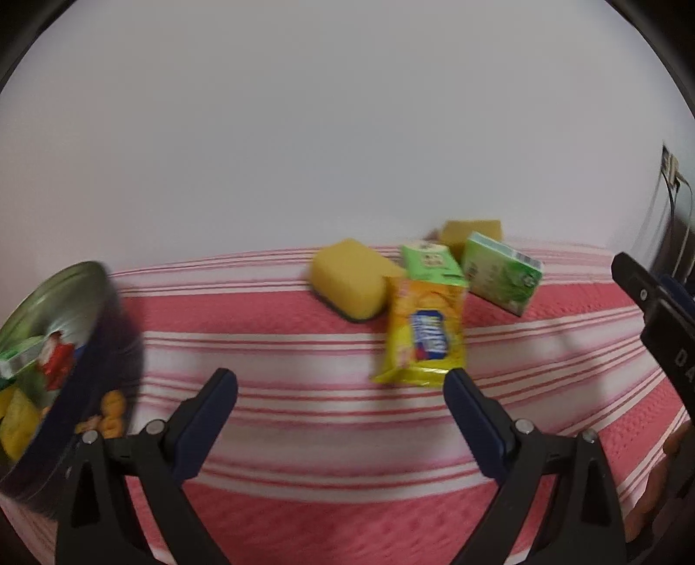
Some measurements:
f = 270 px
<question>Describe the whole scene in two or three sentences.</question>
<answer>A table covered with a red, pink and white striped cloth stands in front of a plain pale wall. Near the middle are a shiny yellow-orange packet with a blue label, two green items and two yellow objects, while a dark bowl holding assorted colourful items sits at the left edge. Black gripper fingers reach in from the bottom, and part of a person's hand shows at the right edge.</answer>
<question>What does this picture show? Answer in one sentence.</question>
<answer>A two-fingered gripper reaches over a striped tablecloth where a few small packets, boxes and yellow blocks are grouped together, with a dark bowl off to the left.</answer>
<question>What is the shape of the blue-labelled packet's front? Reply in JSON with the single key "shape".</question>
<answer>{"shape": "rectangular"}</answer>
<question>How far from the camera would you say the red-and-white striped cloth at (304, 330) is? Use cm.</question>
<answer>Approximately 20.3cm.</answer>
